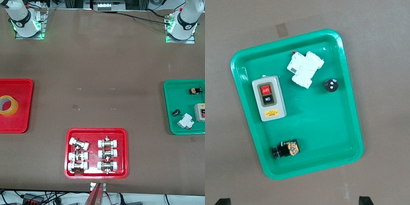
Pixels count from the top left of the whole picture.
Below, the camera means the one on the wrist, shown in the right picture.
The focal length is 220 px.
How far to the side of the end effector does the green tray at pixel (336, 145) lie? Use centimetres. Probably 7.9 centimetres right.
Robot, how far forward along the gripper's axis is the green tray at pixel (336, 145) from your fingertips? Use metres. Estimated 0.406 metres.
